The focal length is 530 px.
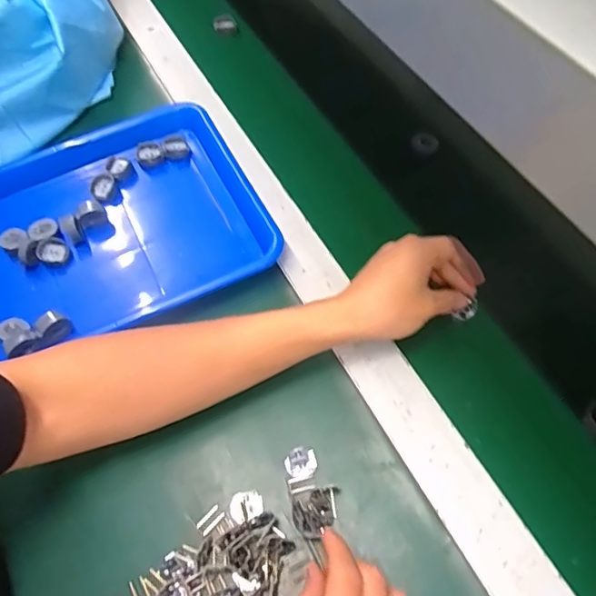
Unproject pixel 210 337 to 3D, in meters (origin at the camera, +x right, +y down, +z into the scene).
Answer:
(-0.065, 0.029, 0.389)

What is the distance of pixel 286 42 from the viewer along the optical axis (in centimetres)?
156.1

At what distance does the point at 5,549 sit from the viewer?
38.5cm

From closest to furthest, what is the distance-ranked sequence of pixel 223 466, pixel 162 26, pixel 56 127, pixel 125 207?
pixel 223 466, pixel 125 207, pixel 56 127, pixel 162 26

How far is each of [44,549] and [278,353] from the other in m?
0.221

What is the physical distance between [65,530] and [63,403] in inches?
4.19

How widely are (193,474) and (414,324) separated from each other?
21.2 centimetres

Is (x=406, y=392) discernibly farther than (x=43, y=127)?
No

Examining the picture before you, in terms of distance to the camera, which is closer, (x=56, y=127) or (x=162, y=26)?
(x=56, y=127)

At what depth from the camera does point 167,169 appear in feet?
1.906

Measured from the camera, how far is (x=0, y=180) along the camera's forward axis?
22.27 inches

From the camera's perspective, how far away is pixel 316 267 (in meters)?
0.506

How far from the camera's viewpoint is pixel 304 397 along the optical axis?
1.438 ft

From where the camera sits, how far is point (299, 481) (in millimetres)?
404

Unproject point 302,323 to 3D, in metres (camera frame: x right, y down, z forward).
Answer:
(0.003, 0.020, 0.401)

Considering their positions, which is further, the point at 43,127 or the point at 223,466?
the point at 43,127

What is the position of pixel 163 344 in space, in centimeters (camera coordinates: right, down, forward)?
(-9.7, 3.4, 38.2)

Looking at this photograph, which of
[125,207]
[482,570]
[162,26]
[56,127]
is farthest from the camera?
[162,26]

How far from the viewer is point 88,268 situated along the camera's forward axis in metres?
0.530

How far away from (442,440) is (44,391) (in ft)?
0.961

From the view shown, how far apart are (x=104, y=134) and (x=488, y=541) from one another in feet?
1.765

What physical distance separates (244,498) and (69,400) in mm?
148

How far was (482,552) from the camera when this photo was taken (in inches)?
14.53
